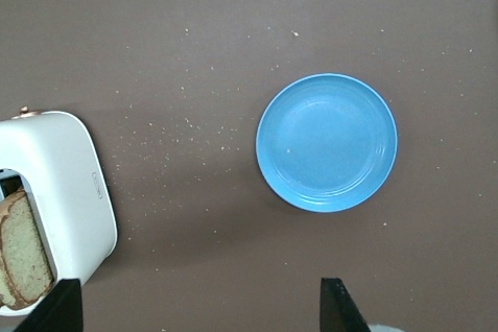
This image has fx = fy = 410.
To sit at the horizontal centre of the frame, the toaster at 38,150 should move right.
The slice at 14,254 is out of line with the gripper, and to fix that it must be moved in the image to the right.
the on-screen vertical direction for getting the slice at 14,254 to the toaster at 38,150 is up
